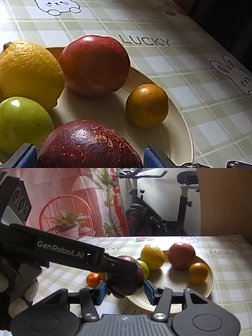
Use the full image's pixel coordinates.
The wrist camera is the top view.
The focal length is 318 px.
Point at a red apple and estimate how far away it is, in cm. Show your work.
Pixel: (95, 66)
Edges: (85, 35), (105, 96)
Apparent span = sqrt((105 - 85)^2 + (96 - 35)^2) = 64 px
Physical span: about 6.2 cm
Depth = focal length * physical span / apparent span = 318 * 6.2 / 64 = 30.8 cm
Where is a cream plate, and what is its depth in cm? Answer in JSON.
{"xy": [176, 129], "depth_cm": 30.2}
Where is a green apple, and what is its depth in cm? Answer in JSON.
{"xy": [21, 123], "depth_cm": 22.2}
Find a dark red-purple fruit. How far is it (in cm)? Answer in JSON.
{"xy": [91, 163], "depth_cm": 14.4}
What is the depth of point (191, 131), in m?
0.337
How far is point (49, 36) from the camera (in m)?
0.394
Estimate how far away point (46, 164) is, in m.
0.150
